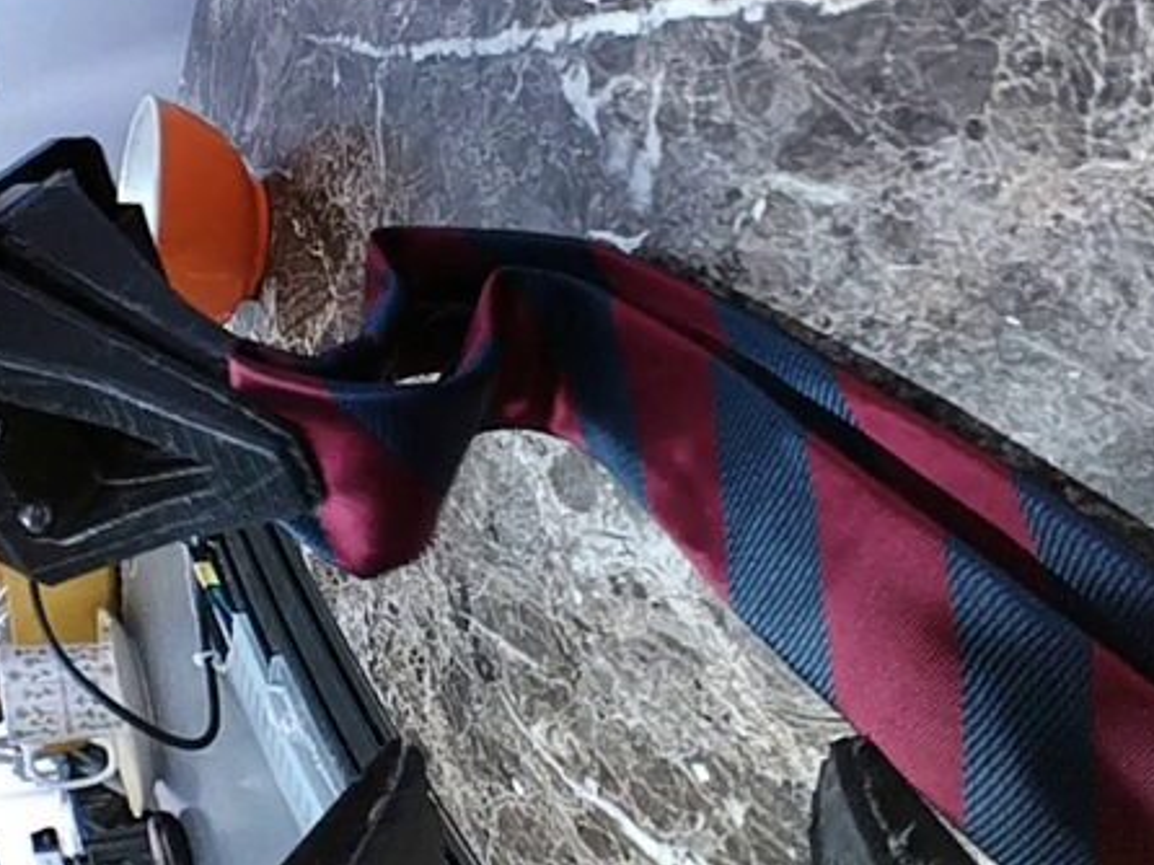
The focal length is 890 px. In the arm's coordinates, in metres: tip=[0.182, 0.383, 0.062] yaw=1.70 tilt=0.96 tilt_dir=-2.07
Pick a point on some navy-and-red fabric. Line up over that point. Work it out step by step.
Navy-and-red fabric: at (1150, 765)
Spot straight below the gripper: (844, 693)
Error right in the image ≈ 0.048 m
Error up in the image ≈ 0.000 m
Image right, in the arm's axes = (cos(yaw), sin(yaw)) = (cos(1.70), sin(1.70)) = (-0.129, 0.992)
Image up, in the arm's axes = (-sin(yaw), cos(yaw)) = (-0.992, -0.129)
Move = error right × image right + error up × image up = 0.048 × (-0.129, 0.992) + 0.000 × (-0.992, -0.129) = (-0.006, 0.048) m
New position = tip + move = (0.182, 0.383) + (-0.006, 0.048) = (0.176, 0.431) m
Distance to move = √((-0.006)² + 0.048²) = 0.048 m
Lined up before moving (within 0.02 m)? 0.048 ≥ 0.02, so no
